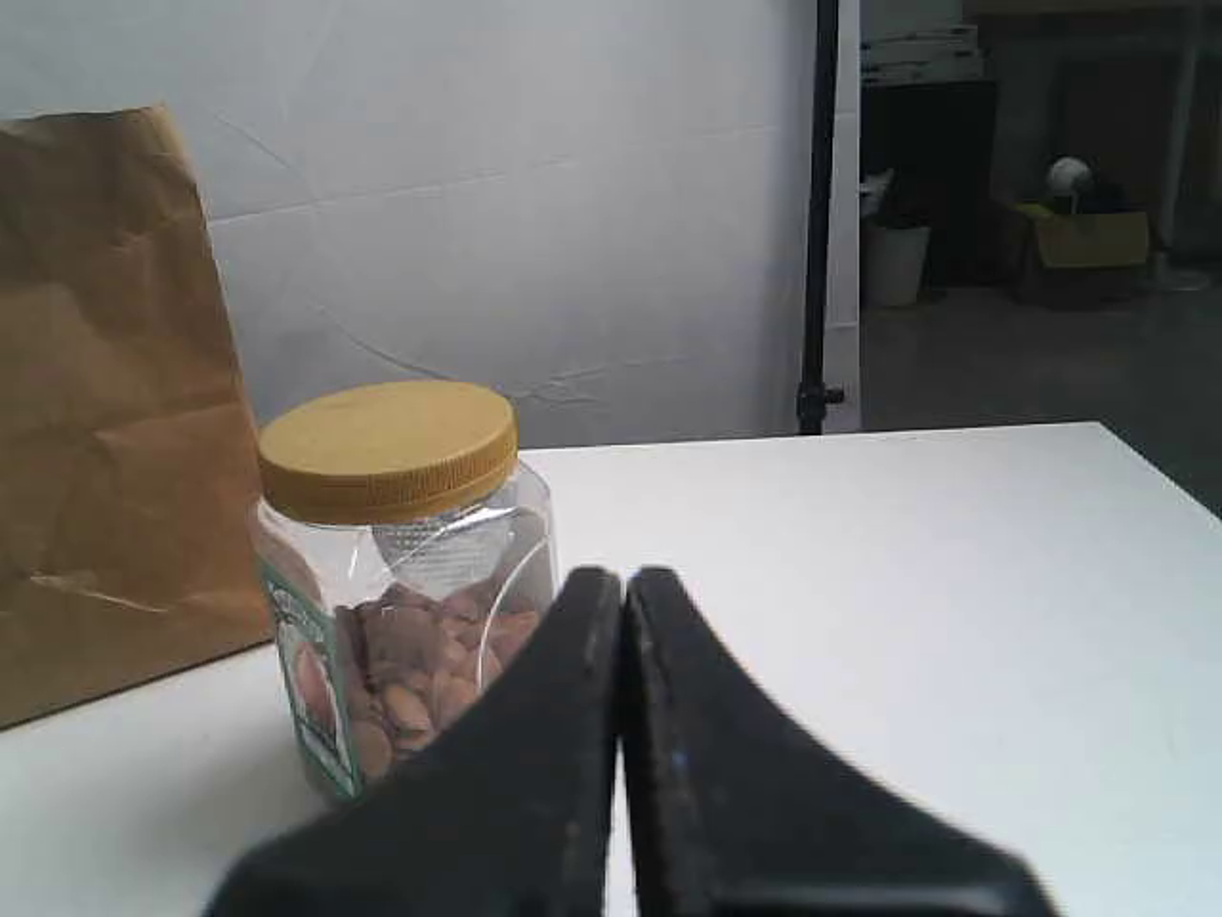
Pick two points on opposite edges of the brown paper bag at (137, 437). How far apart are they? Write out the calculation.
Actual span ≈ 27.0 cm
Edges: (137, 109), (137, 684)
Apparent span = 684 − 109 = 575 px
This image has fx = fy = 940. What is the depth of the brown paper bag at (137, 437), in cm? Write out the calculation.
Distance = focal length × actual span ÷ apparent span = 940 × 27.0 ÷ 575 = 44.1 cm
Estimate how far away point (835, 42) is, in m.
0.797
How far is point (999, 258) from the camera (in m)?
3.206
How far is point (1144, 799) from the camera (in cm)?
36.9
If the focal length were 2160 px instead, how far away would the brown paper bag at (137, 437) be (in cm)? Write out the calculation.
Distance = focal length × actual span ÷ apparent span = 2160 × 27.0 ÷ 575 = 101.4 cm
